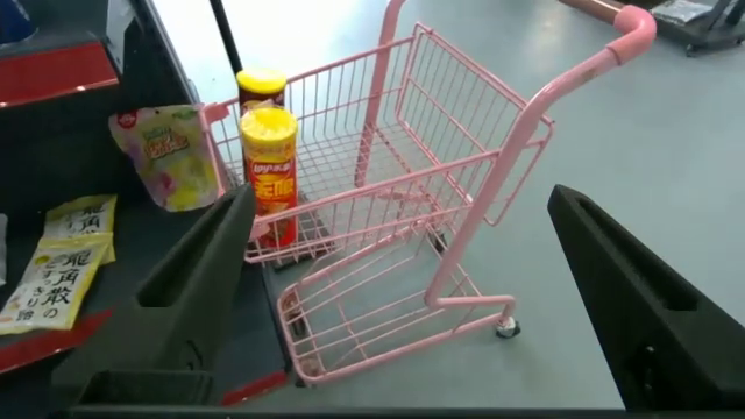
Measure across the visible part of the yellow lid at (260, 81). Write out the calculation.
True size ≈ 6.5 cm
Endpoints: (238, 81), (285, 81)
Size in pixels = 285 − 238 = 47 px
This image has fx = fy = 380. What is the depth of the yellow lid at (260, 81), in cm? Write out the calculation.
Depth = focal length × true size ÷ size in pixels = 380 × 6.5 ÷ 47 = 52.6 cm
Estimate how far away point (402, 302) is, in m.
1.203
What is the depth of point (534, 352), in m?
1.138
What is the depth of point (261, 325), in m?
1.026
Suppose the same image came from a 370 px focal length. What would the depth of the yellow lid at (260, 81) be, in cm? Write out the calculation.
Depth = focal length × true size ÷ size in pixels = 370 × 6.5 ÷ 47 = 51.2 cm
